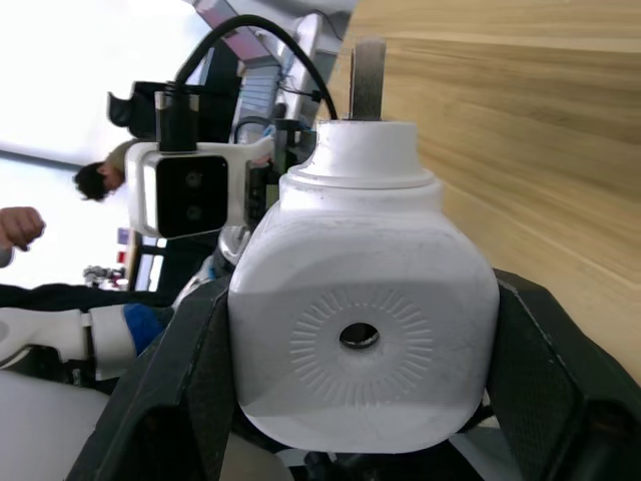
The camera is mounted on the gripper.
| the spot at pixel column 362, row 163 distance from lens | 8 centimeters |
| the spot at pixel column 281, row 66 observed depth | 95 centimeters |
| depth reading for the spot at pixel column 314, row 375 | 9 centimeters |
